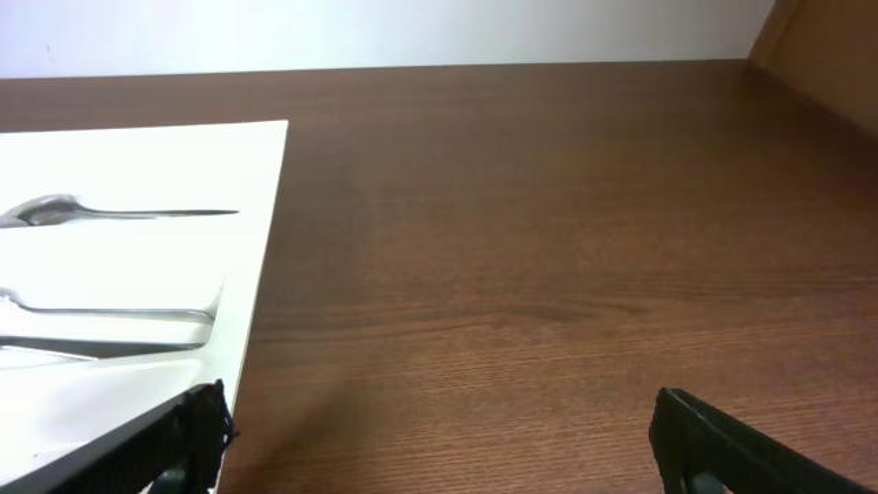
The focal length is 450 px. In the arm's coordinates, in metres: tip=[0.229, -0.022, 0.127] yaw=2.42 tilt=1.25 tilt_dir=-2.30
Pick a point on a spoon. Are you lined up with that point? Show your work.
Spoon: pixel (50, 210)
Where the gripper would land if lowered straight down: below the image
Error right in the image ~ -0.298 m
Error up in the image ~ 0.222 m
Image right, in the arm's axes = (cos(yaw), sin(yaw)) = (cos(2.42), sin(2.42)) = (-0.751, 0.661)
Image up, in the arm's axes = (-sin(yaw), cos(yaw)) = (-0.661, -0.751)
Move = error right * image right + error up * image up = -0.298 * (-0.751, 0.661) + 0.222 * (-0.661, -0.751) = (0.077, -0.364) m
New position = tip + move = (0.229, -0.022) + (0.077, -0.364) = (0.306, -0.386) m
Length of the move = sqrt(0.077**2 + (-0.364)**2) = 0.372 m
Lined up (within 0.02 m)? 0.372 >= 0.02, so no
